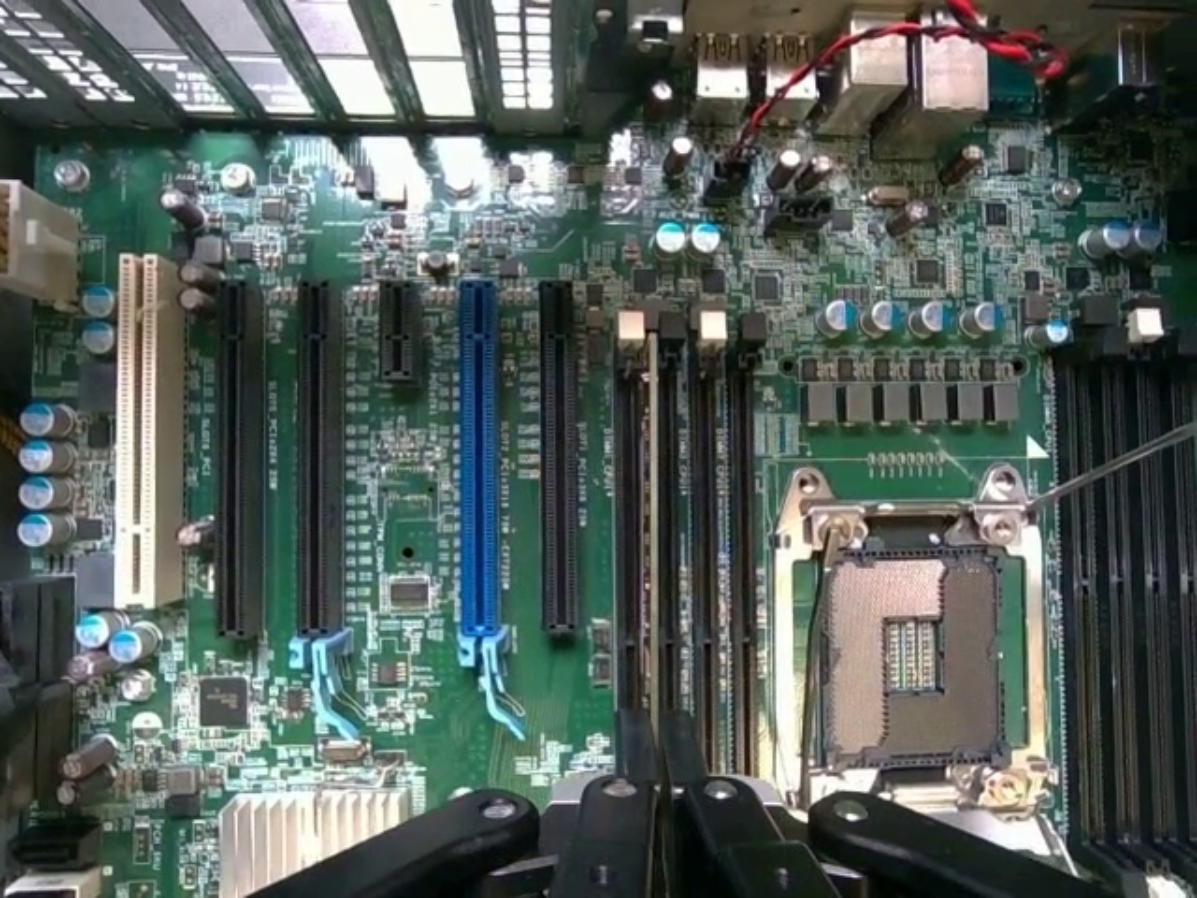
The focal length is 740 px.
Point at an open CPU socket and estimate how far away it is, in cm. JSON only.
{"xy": [917, 646], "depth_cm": 20.1}
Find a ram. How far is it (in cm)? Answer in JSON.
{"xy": [649, 599], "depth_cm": 19.4}
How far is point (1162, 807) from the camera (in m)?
0.20
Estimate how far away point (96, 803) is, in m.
0.19
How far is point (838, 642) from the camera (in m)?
0.20
